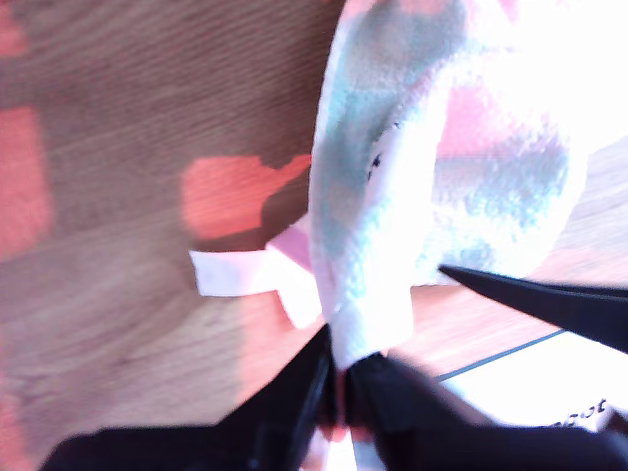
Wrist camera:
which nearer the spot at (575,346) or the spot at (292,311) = spot at (292,311)
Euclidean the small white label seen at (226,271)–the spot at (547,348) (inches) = 9.9
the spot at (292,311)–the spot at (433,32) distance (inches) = 6.1
